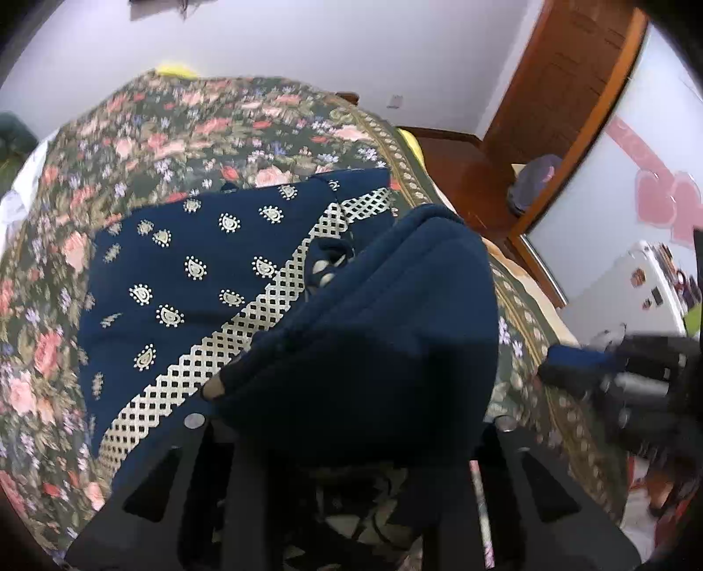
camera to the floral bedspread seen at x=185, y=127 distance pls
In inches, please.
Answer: approximately 14.5 inches
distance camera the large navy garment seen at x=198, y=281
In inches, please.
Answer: approximately 4.2 inches
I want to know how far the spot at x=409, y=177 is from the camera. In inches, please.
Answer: approximately 13.8 inches
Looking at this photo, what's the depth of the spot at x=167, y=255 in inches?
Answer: approximately 4.2 inches
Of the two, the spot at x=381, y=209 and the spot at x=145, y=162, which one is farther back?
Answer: the spot at x=145, y=162
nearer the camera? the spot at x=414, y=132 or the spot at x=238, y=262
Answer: the spot at x=238, y=262
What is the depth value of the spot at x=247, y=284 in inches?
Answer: approximately 4.4 inches
